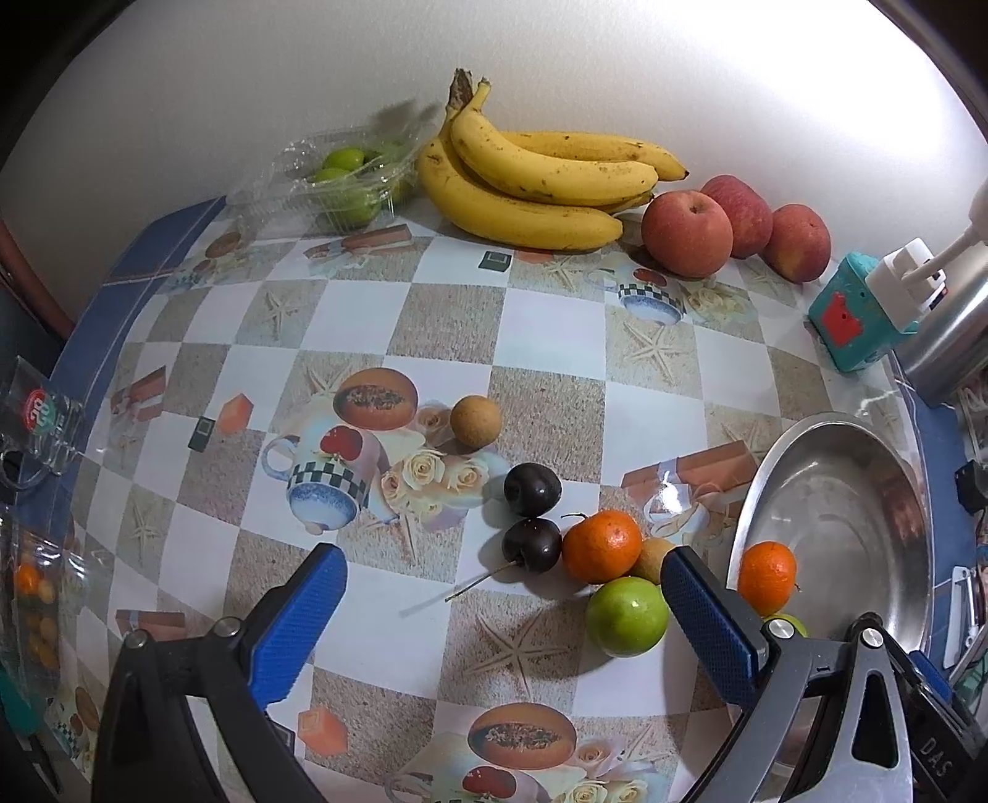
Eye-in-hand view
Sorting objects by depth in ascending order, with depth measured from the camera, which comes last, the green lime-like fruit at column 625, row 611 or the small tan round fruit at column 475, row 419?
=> the small tan round fruit
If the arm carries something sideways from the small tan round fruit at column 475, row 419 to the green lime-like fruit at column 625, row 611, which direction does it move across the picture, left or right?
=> right
